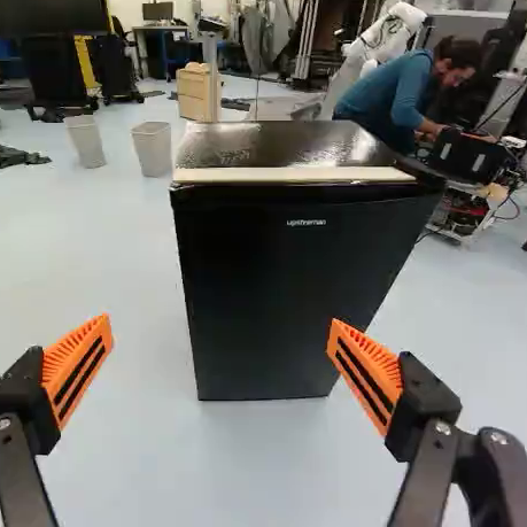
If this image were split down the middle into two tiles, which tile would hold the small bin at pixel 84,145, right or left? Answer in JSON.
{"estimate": "left"}

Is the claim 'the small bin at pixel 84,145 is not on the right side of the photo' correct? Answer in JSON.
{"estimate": "yes"}

